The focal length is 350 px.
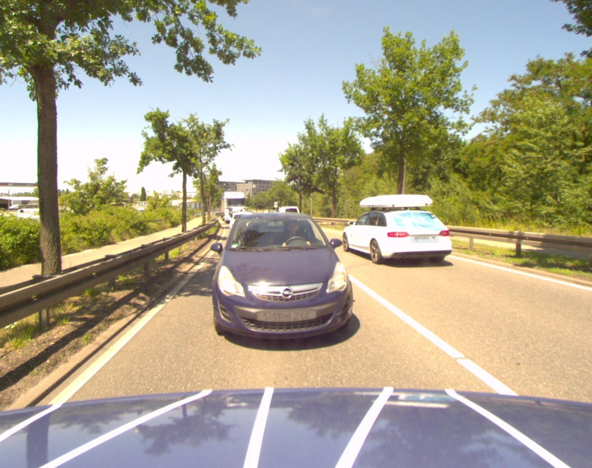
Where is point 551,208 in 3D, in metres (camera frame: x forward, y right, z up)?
(18.92, 12.79, 1.36)

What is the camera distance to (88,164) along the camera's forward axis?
2156 centimetres

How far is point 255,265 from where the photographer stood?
4360mm

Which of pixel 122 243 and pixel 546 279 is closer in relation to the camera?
pixel 546 279

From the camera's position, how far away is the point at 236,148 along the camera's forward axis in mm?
29561

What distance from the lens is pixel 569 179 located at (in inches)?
891

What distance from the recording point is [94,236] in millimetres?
13331

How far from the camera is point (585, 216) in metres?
21.3

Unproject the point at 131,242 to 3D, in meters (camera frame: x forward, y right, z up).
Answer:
(16.36, -8.01, -0.41)

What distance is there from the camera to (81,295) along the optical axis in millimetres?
4477

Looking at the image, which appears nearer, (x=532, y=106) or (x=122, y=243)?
(x=122, y=243)

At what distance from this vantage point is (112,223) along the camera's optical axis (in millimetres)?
16134

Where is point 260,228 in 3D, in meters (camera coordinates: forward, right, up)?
(5.25, -0.57, 0.08)

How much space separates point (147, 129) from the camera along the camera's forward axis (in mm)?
16639

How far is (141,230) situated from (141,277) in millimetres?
12710

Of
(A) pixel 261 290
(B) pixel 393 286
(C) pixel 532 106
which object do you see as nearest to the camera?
(A) pixel 261 290

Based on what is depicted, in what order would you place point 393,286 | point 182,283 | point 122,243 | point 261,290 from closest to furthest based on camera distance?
point 261,290, point 393,286, point 182,283, point 122,243

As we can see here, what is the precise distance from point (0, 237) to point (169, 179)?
333 inches

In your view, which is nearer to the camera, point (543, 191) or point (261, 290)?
point (261, 290)

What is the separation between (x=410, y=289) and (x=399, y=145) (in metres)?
12.7

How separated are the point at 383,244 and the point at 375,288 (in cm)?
177

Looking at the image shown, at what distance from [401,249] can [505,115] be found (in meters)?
21.9

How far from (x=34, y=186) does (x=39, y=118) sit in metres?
1.00
